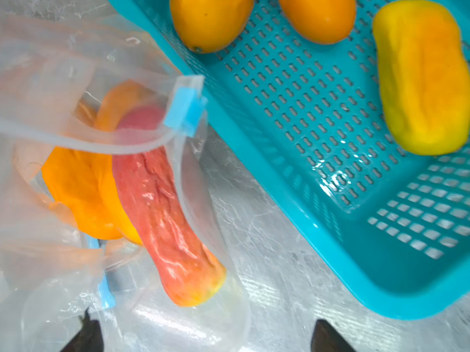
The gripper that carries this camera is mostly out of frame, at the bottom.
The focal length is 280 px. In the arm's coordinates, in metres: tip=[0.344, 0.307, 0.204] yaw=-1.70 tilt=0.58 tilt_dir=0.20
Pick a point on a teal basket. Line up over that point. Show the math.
Teal basket: pixel (379, 290)
Going straight down, the gripper lands at: (248, 246)
Gap right in the picture ≈ 0.081 m
Gap up in the picture ≈ -0.005 m
Picture right, in the arm's axes = (cos(yaw), sin(yaw)) = (cos(-1.70), sin(-1.70)) = (-0.129, -0.992)
Picture up, in the arm's axes = (-sin(yaw), cos(yaw)) = (0.992, -0.129)
Move = gap right × picture right + gap up × picture up = 0.081 × (-0.129, -0.992) + (-0.005) × (0.992, -0.129) = (-0.015, -0.080) m
Goal = tip + move = (0.344, 0.307) + (-0.015, -0.080) = (0.329, 0.227) m
Distance to move = √((-0.015)² + (-0.080)²) = 0.081 m
Lined up to begin with (within 0.02 m)? 0.081 ≥ 0.02, so no
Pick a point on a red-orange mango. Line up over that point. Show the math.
Red-orange mango: pixel (161, 225)
Going straight down, the gripper lands at: (248, 246)
Gap right in the picture ≈ -0.041 m
Gap up in the picture ≈ 0.029 m
Picture right, in the arm's axes = (cos(yaw), sin(yaw)) = (cos(-1.70), sin(-1.70)) = (-0.129, -0.992)
Picture up, in the arm's axes = (-sin(yaw), cos(yaw)) = (0.992, -0.129)
Move = gap right × picture right + gap up × picture up = -0.041 × (-0.129, -0.992) + 0.029 × (0.992, -0.129) = (0.034, 0.037) m
Goal = tip + move = (0.344, 0.307) + (0.034, 0.037) = (0.378, 0.344) m
Distance to move = √(0.034² + 0.037²) = 0.050 m
Lined up to begin with (within 0.02 m)? 0.050 ≥ 0.02, so no
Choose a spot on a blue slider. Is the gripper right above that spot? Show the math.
Blue slider: pixel (186, 110)
Going straight down, the gripper lands at: (248, 246)
Gap right in the picture ≈ -0.006 m
Gap up in the picture ≈ 0.072 m
Picture right, in the arm's axes = (cos(yaw), sin(yaw)) = (cos(-1.70), sin(-1.70)) = (-0.129, -0.992)
Picture up, in the arm's axes = (-sin(yaw), cos(yaw)) = (0.992, -0.129)
Move = gap right × picture right + gap up × picture up = -0.006 × (-0.129, -0.992) + 0.072 × (0.992, -0.129) = (0.072, -0.003) m
Goal = tip + move = (0.344, 0.307) + (0.072, -0.003) = (0.416, 0.304) m
Distance to move = √(0.072² + (-0.003)²) = 0.072 m
Lined up (within 0.02 m)? 0.072 ≥ 0.02, so no
